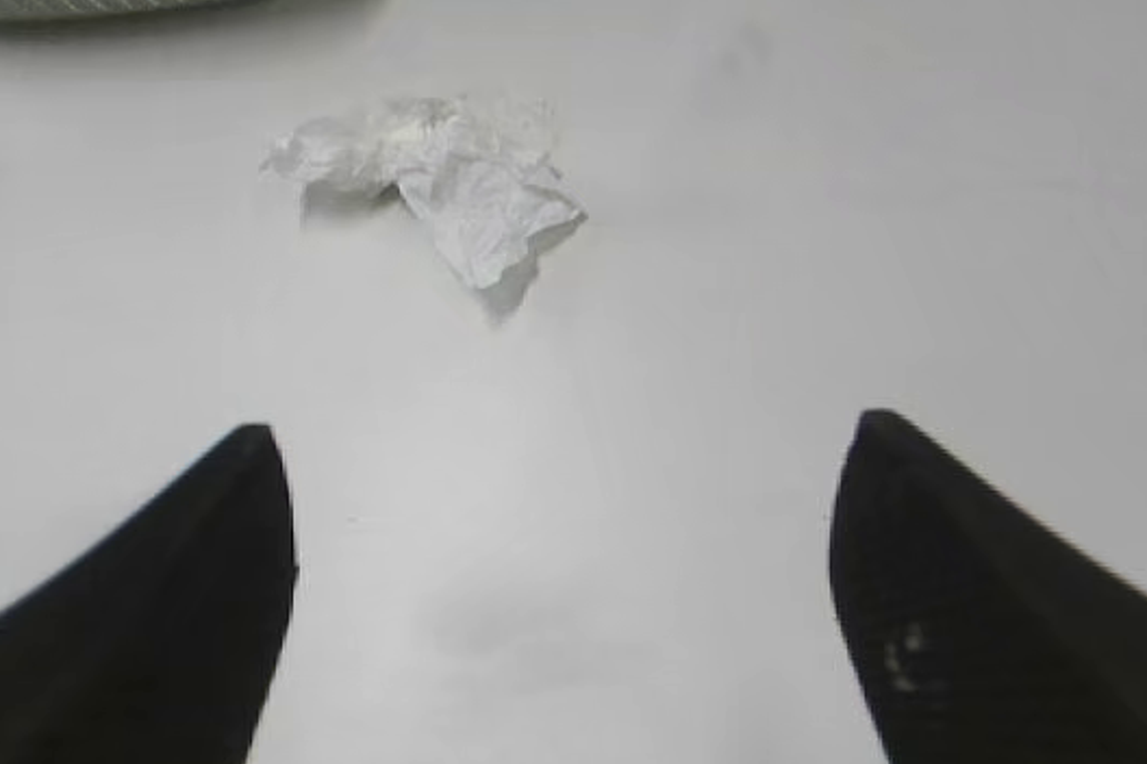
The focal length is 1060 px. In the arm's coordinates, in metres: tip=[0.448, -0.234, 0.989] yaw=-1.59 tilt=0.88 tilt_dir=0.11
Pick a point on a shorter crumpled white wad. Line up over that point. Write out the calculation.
Shorter crumpled white wad: at (437, 185)
Spot straight below the gripper: (667, 678)
Error right in the picture: about -0.069 m
Error up in the picture: about 0.164 m
Picture right, in the arm's axes = (cos(yaw), sin(yaw)) = (cos(-1.59), sin(-1.59)) = (-0.019, -1.000)
Picture up, in the arm's axes = (-sin(yaw), cos(yaw)) = (1.000, -0.019)
Move = error right * picture right + error up * picture up = -0.069 * (-0.019, -1.000) + 0.164 * (1.000, -0.019) = (0.165, 0.066) m
Target = tip + move = (0.448, -0.234) + (0.165, 0.066) = (0.613, -0.168) m
Length of the move = sqrt(0.165^2 + 0.066^2) = 0.178 m
Lined up before the move (within 0.02 m)? 0.178 >= 0.02, so no
